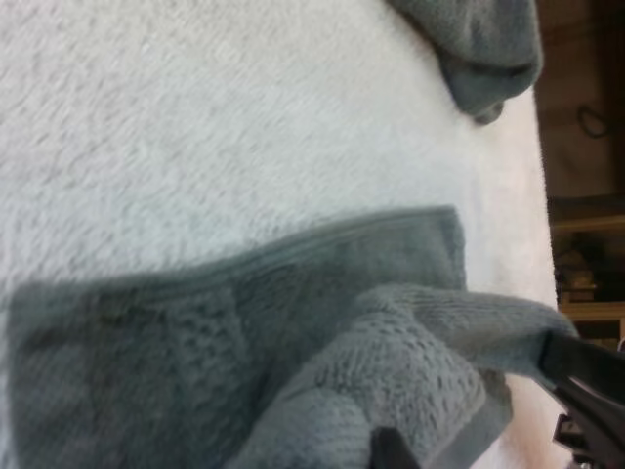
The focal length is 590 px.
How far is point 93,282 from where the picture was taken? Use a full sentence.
By my estimate, point 93,282 is 14 centimeters from the camera.

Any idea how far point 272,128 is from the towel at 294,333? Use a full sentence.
From point 272,128 to the towel at 294,333 it is 7 centimeters.

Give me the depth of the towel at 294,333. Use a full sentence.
Relative to the camera, the towel at 294,333 sits at a depth of 19 centimeters.

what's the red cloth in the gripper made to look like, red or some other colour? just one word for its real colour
grey

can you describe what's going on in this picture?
a dark gripper at the right edge seems to be holding part of a crumpled cloth that lies on a pale, textured surface. another piece of cloth sits near the top, and a dim, brownish background shows past the edge on the right.

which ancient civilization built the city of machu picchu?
machu picchu was built by the inca in the 15th century.

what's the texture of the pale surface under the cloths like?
bumpy and fuzzy-looking

